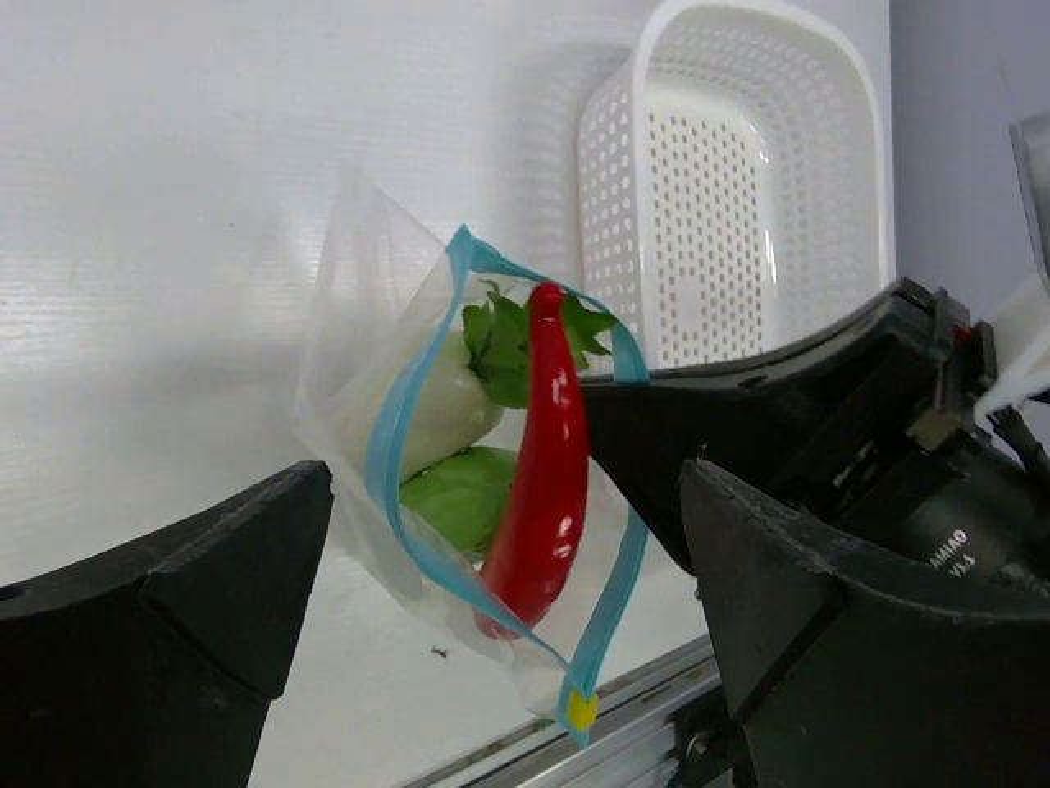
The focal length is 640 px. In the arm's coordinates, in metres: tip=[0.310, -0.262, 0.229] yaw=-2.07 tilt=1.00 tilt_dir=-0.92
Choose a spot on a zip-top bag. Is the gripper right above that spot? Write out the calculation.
Zip-top bag: pixel (438, 406)
Spot straight below the gripper: (293, 430)
Offset right in the image ≈ 0.022 m
Offset up in the image ≈ 0.014 m
Image right, in the arm's axes = (cos(yaw), sin(yaw)) = (cos(-2.07), sin(-2.07)) = (-0.479, -0.878)
Image up, in the arm's axes = (-sin(yaw), cos(yaw)) = (0.878, -0.479)
Move = offset right × image right + offset up × image up = 0.022 × (-0.479, -0.878) + 0.014 × (0.878, -0.479) = (0.002, -0.026) m
Goal = tip + move = (0.310, -0.262) + (0.002, -0.026) = (0.312, -0.288) m
Length of the move = √(0.002² + (-0.026)²) = 0.026 m
Lined up (within 0.02 m)? 0.026 ≥ 0.02, so no
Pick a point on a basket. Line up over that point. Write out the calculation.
Basket: pixel (730, 148)
Spot straight below the gripper: (293, 430)
Offset right in the image ≈ 0.318 m
Offset up in the image ≈ 0.205 m
Image right, in the arm's axes = (cos(yaw), sin(yaw)) = (cos(-2.07), sin(-2.07)) = (-0.479, -0.878)
Image up, in the arm's axes = (-sin(yaw), cos(yaw)) = (0.878, -0.479)
Move = offset right × image right + offset up × image up = 0.318 × (-0.479, -0.878) + 0.205 × (0.878, -0.479) = (0.028, -0.377) m
Goal = tip + move = (0.310, -0.262) + (0.028, -0.377) = (0.338, -0.639) m
Length of the move = √(0.028² + (-0.377)²) = 0.378 m
Lined up to begin with (within 0.02 m)? 0.378 ≥ 0.02, so no
